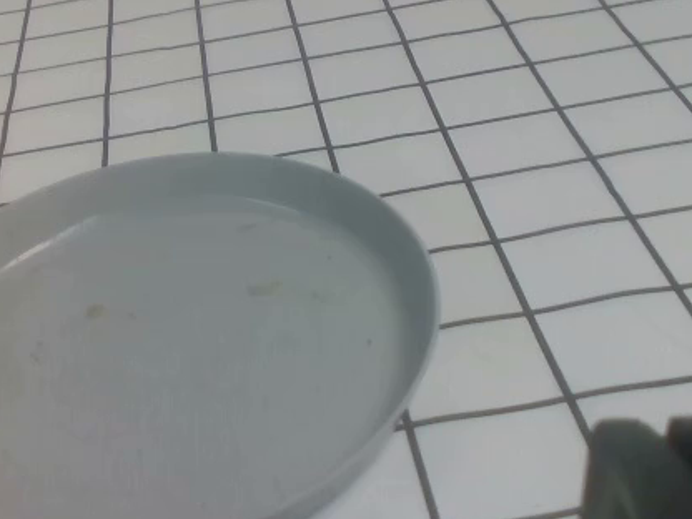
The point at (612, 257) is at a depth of 35.4 cm.
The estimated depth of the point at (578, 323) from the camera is 33.1 cm.
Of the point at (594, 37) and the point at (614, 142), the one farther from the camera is the point at (594, 37).
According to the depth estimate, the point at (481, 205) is 38.6 cm from the camera.
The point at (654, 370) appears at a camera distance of 31.1 cm.
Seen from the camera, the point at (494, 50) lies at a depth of 47.7 cm.
